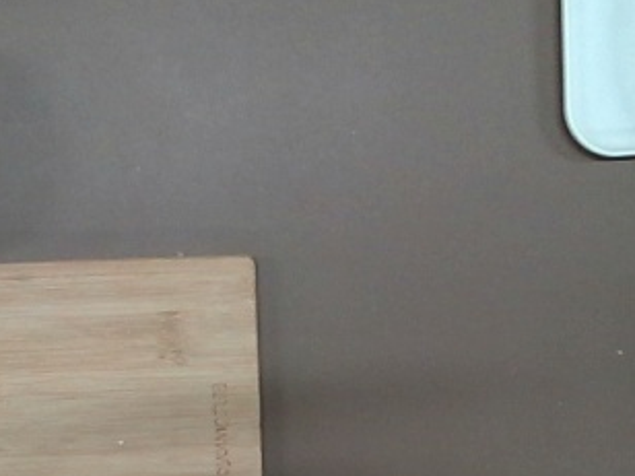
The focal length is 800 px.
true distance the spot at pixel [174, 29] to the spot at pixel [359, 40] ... 122 millimeters
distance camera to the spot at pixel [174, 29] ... 531 millimeters
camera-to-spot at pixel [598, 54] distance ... 568 millimeters
